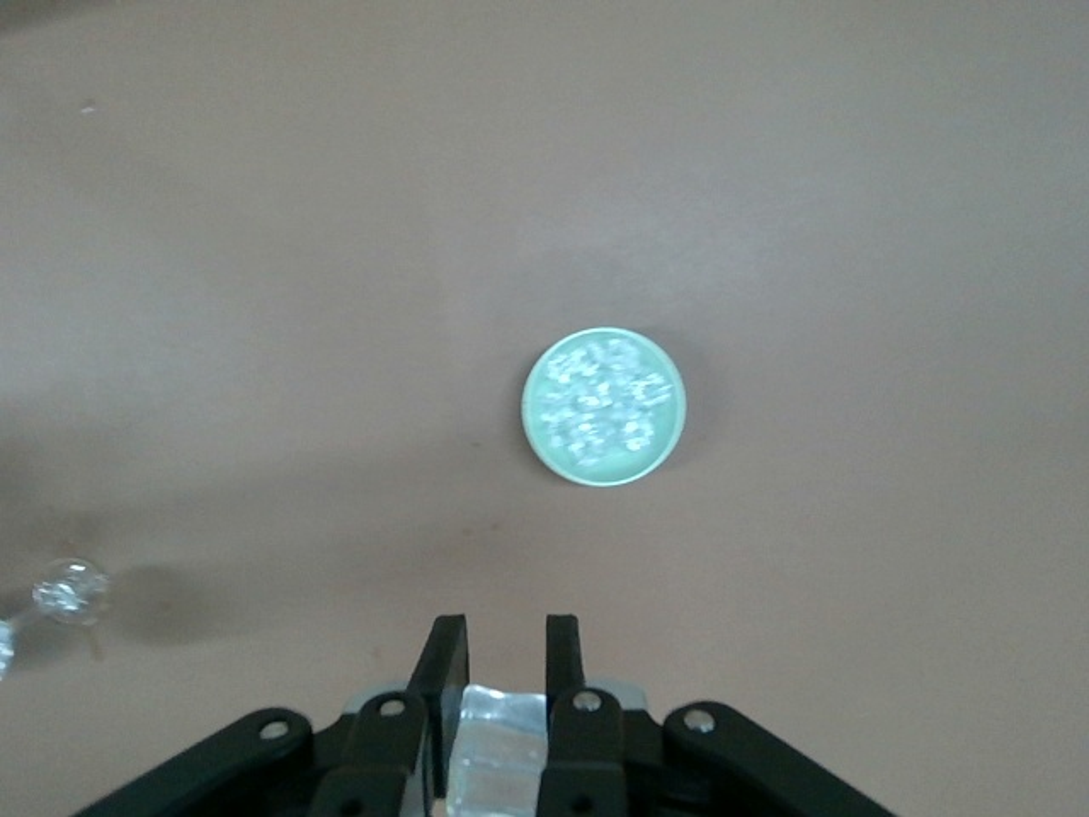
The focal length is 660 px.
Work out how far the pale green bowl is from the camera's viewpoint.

About 22.6 inches.

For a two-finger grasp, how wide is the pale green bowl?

Looks like 5.4 inches.

